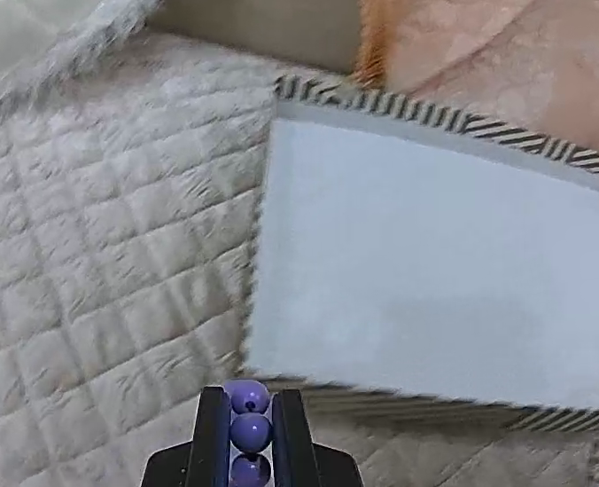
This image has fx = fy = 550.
1. camera to the surface at (258, 46) distance pls
Measure in cm. Roughly is fine.
~50 cm
2. how far is it the surface at (441, 342) to the surface at (149, 313)
Measure in cm. Roughly is fine.
~16 cm
3. What is the Euclidean distance between the surface at (151, 367) and the surface at (557, 459) in cm? Roughly is fine.
~23 cm
4. How far is the surface at (149, 313) from where the picture was taken in cm? Roughly is fine.
~29 cm
